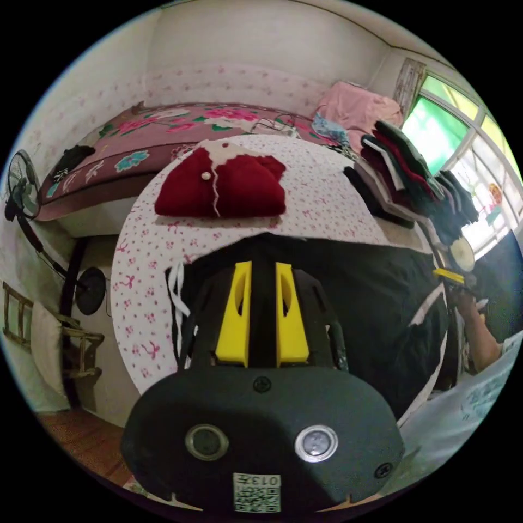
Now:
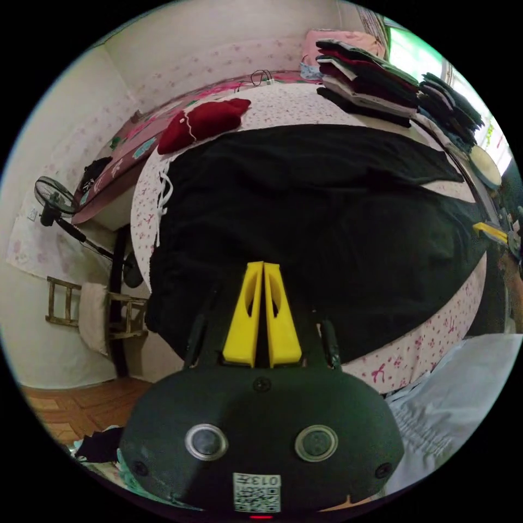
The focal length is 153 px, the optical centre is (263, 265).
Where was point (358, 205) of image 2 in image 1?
[379, 365]
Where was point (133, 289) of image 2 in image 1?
[88, 317]
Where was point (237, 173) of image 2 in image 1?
hidden
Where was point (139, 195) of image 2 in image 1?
[121, 285]
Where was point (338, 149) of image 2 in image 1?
[373, 290]
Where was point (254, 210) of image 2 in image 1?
hidden
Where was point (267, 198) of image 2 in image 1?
hidden
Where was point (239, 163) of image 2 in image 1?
hidden
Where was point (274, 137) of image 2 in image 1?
[323, 264]
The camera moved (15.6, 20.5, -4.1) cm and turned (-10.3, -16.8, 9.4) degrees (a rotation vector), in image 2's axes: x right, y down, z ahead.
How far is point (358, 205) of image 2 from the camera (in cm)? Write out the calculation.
Same point in image 1: (379, 365)
Lens distortion: too large to triangulate
Estimated depth ≈ 19.4 cm
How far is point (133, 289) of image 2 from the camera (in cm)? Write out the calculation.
Same point in image 1: (88, 317)
Lens distortion: too large to triangulate
Estimated depth ≈ 105.7 cm
